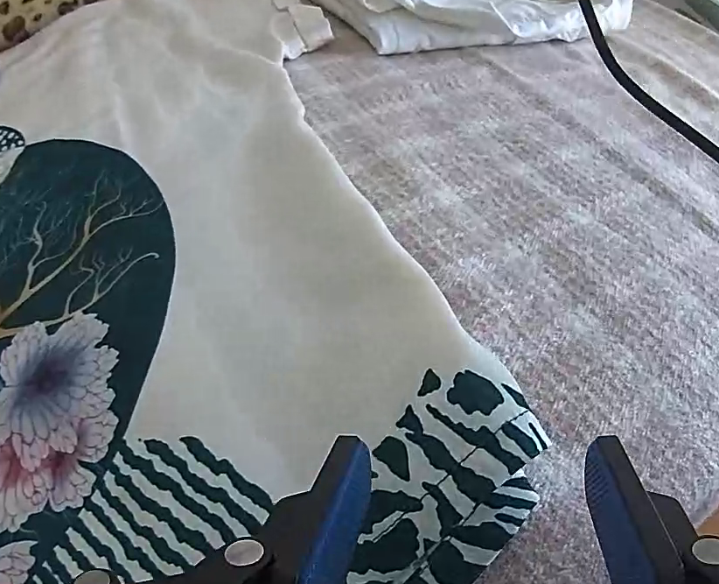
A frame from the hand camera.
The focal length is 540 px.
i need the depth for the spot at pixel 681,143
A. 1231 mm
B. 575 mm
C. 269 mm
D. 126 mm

C. 269 mm

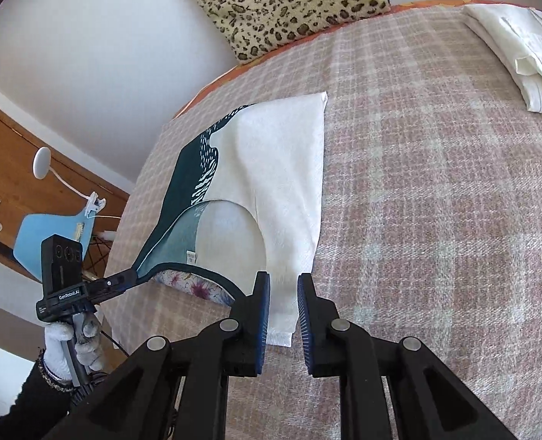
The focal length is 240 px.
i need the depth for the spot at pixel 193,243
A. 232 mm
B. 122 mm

A. 232 mm

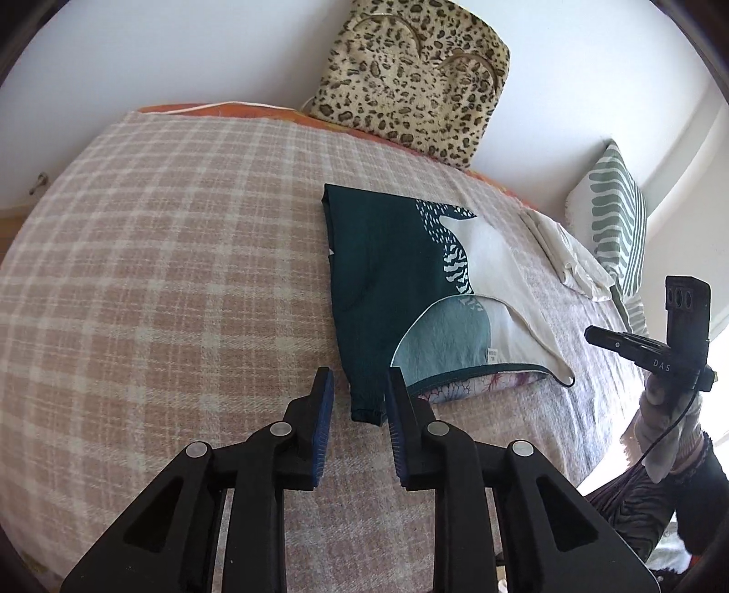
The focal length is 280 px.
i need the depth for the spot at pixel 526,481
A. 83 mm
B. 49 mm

B. 49 mm

